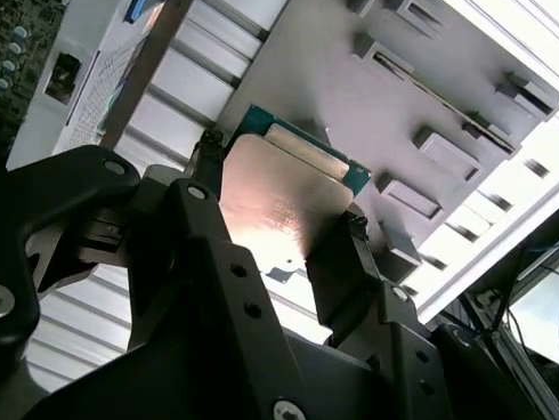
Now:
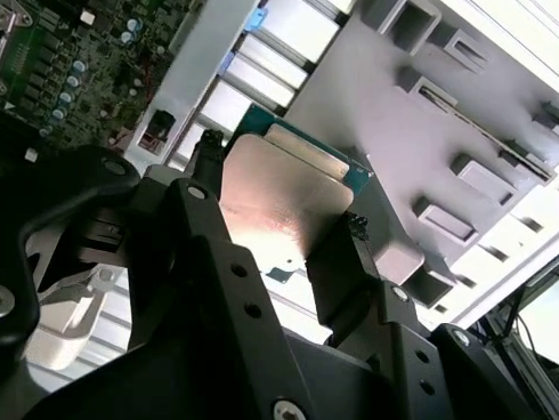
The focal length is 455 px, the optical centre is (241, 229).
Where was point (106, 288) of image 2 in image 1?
hidden
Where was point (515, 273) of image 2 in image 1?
[485, 254]
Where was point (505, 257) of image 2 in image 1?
[475, 237]
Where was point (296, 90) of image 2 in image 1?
[249, 60]
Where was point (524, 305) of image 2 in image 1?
[514, 300]
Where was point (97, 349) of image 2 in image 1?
[61, 334]
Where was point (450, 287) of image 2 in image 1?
[414, 266]
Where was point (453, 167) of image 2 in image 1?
[415, 140]
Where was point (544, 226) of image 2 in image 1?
[513, 204]
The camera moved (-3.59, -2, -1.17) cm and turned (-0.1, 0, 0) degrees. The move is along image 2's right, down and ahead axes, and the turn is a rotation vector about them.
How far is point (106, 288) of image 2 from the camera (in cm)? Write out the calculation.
Match in image 1: hidden, so can't triangulate
Depth ≈ 25.8 cm
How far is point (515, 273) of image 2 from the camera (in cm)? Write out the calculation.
Match in image 1: (485, 254)
Lens distortion: small
Without the rotation = (485, 254) rotated by (0.1, 0, 0) degrees = (485, 253)
Parallax in x = 485 − 515 = -30 px
Pixels from centre = 485 − 241 = 244 px
Depth = (focal length × move right − pixels from centre × move ahead) ÷ parallax = (455 × (-3.59) − 244 × (-1.17)) ÷ (-30) = (-1633.45 − (-285.48)) ÷ (-30) = -1347.97 ÷ (-30) = 44.9 cm
